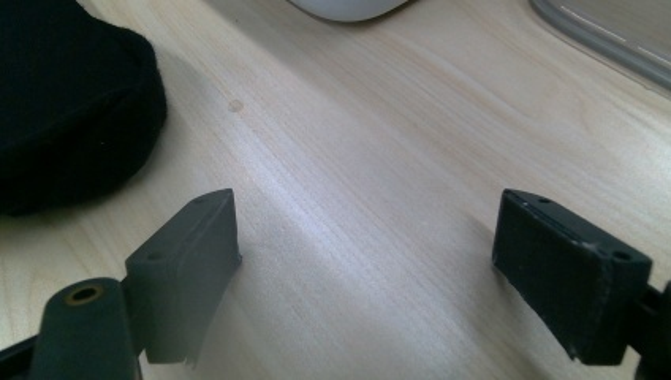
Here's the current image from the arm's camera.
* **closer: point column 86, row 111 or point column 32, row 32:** point column 86, row 111
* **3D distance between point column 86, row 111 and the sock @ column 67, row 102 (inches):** 0.9
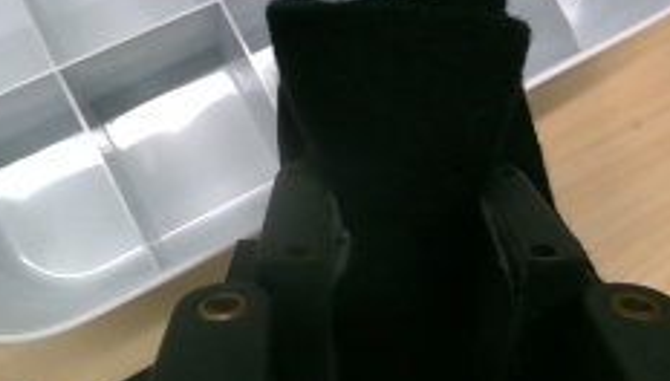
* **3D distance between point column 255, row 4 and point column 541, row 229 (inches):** 7.5
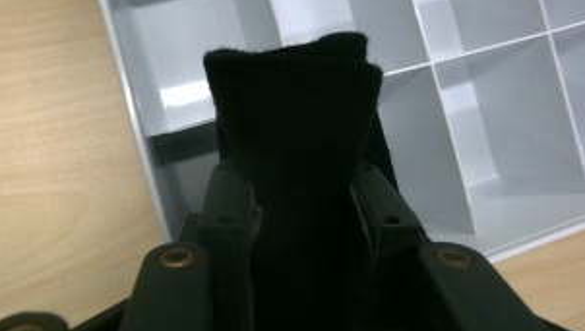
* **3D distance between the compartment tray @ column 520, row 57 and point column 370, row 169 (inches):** 6.3
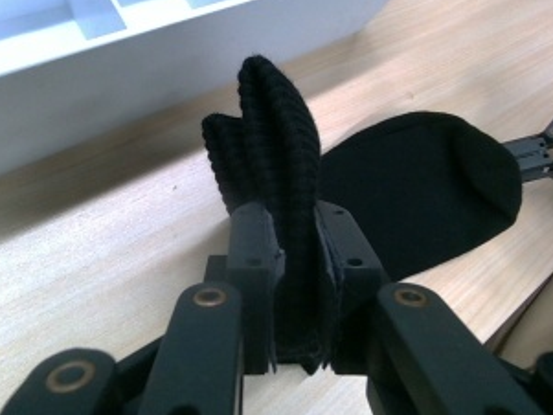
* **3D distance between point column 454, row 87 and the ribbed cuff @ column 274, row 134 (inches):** 8.5
